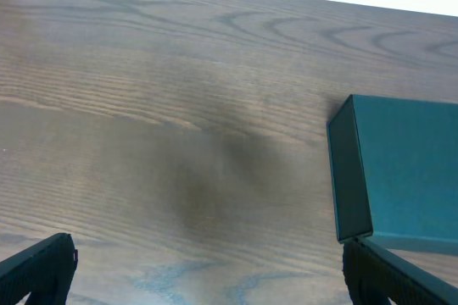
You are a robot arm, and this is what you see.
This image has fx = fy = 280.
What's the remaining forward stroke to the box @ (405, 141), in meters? around 0.230 m
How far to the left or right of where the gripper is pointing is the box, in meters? right by 0.234 m
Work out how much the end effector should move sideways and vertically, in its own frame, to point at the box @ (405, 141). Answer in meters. right by 0.234 m; down by 0.059 m
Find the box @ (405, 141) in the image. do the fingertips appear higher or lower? lower
